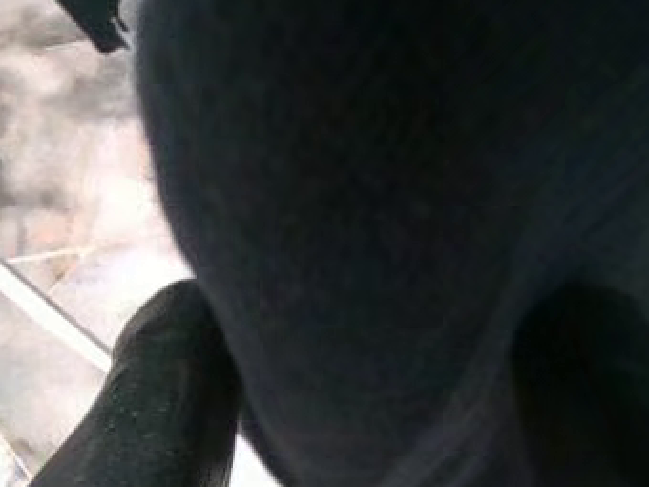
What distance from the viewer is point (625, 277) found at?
0.089 metres

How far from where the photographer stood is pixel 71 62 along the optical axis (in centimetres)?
111.1

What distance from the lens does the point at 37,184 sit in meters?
1.032

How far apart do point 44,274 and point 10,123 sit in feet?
0.882

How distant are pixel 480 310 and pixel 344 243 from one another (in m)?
0.018

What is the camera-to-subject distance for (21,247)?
99.5cm

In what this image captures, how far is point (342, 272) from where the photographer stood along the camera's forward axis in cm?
6.1

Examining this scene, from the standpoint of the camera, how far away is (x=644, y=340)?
0.243 feet

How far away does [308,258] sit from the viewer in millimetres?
61

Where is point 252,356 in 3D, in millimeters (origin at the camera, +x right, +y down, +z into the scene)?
(-7, 11, 70)

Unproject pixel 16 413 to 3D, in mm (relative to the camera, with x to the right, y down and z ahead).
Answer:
(-367, 203, 888)

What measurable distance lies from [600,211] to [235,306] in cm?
3.7

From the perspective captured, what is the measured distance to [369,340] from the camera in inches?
2.56

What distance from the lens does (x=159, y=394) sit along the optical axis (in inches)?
2.60

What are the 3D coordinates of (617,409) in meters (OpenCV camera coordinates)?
(0.027, 0.015, 0.068)
